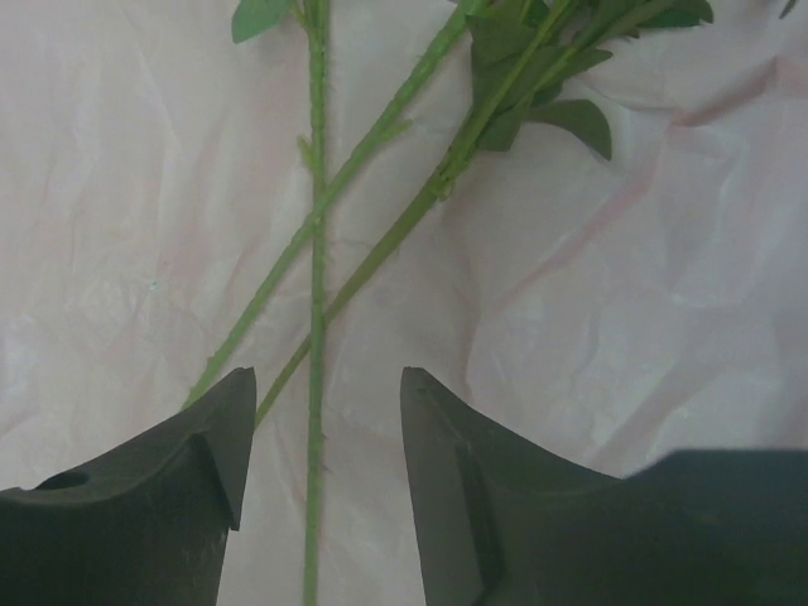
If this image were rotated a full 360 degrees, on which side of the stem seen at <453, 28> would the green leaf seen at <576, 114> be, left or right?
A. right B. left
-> A.
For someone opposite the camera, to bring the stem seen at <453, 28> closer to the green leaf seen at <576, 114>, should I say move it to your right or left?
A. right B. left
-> B.
